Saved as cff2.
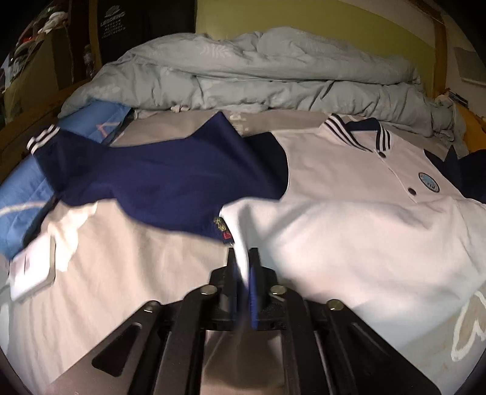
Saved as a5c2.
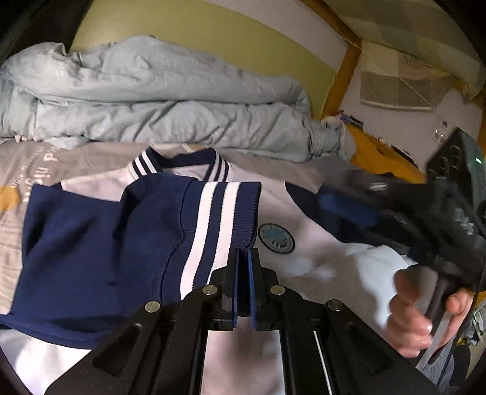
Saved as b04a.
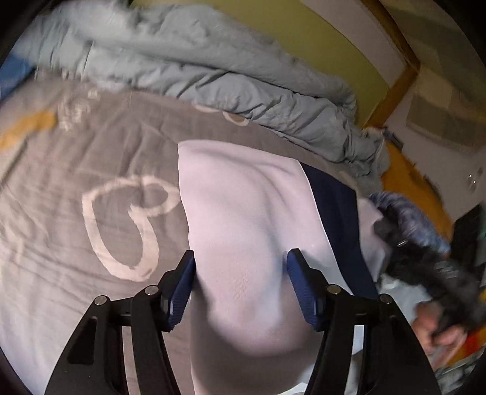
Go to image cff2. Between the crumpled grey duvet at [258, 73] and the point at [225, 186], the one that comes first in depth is the point at [225, 186].
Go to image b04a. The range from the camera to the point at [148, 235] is 160 mm.
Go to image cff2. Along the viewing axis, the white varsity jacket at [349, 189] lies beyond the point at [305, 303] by 158 mm.
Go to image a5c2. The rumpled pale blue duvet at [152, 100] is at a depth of 342 mm.
